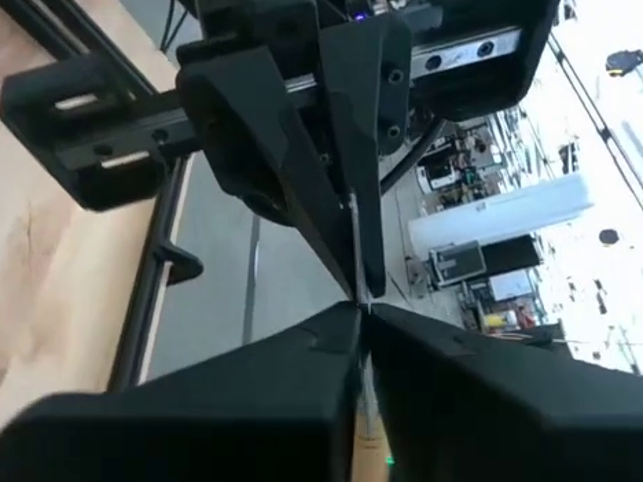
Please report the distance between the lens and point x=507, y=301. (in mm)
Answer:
Roughly 4415 millimeters.
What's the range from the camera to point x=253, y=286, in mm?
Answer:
Looks like 2531 millimeters.
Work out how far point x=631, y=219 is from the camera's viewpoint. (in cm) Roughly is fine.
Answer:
It's 401 centimeters away.
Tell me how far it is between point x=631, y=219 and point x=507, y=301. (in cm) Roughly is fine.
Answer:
Just about 131 centimeters.
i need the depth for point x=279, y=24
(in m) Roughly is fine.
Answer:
Approximately 0.15 meters.
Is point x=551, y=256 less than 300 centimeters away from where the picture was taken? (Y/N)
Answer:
N
